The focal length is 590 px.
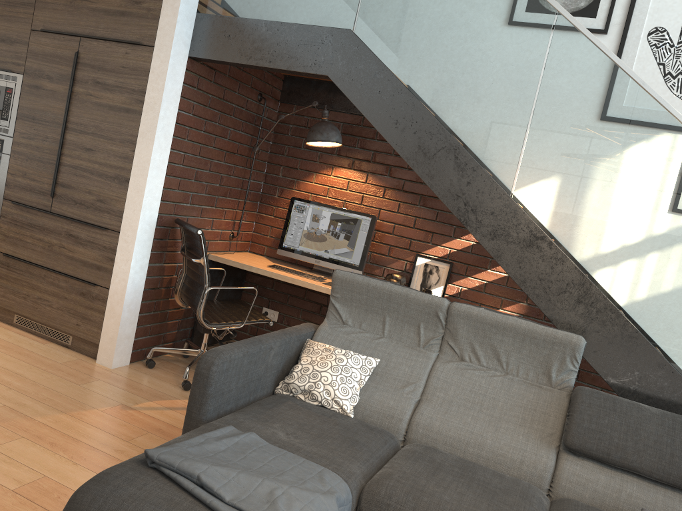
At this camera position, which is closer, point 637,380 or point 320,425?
point 320,425

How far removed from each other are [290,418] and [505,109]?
72.3 inches

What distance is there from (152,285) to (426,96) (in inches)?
83.5

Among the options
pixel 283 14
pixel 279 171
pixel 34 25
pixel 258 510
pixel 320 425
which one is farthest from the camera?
pixel 279 171

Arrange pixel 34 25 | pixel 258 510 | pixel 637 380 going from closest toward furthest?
pixel 258 510, pixel 637 380, pixel 34 25

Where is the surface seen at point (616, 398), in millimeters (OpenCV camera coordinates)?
(1216, 631, 2607)

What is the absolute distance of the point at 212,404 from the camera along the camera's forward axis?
92.2 inches

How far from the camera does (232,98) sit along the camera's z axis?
4.17 metres

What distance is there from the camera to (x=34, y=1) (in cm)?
393

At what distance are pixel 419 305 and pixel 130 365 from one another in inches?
79.5

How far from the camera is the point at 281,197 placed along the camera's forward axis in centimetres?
479

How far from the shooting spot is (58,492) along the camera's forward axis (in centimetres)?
231

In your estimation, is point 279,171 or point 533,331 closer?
point 533,331

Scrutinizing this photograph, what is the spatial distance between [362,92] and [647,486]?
230 cm

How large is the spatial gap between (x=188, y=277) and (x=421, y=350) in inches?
69.1

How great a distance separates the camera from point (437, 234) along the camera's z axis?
430cm

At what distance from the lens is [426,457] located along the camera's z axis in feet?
7.90

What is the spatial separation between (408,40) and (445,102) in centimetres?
40

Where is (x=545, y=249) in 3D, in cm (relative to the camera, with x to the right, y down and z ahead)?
(100, -3, 288)

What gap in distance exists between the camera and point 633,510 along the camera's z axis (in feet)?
7.68

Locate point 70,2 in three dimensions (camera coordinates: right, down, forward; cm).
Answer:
(-175, -163, 381)

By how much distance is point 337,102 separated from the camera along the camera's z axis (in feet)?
15.0
